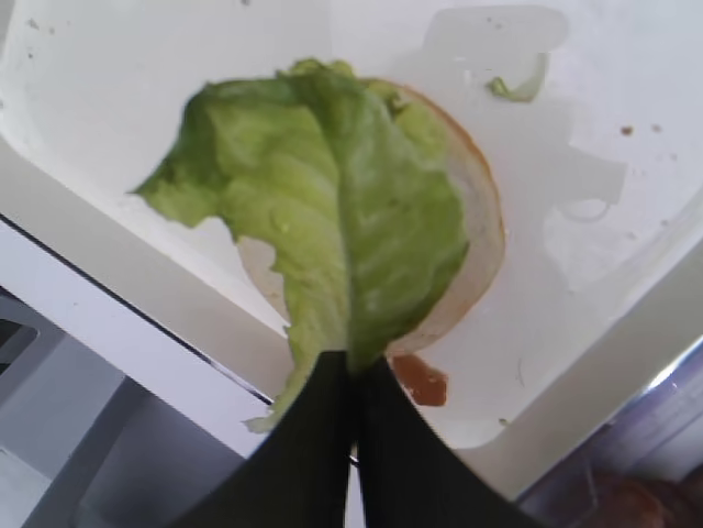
(1) Depth to the surface at (526, 369), please. Use meters. Just the number.
Solution: 0.192
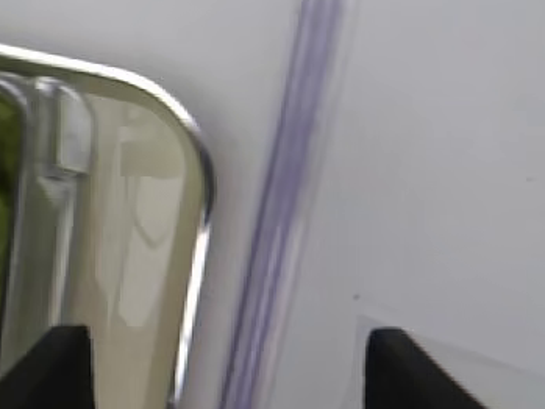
(2) Depth to the surface at (131, 209), please. Use meters. Just the number.
Solution: 0.223
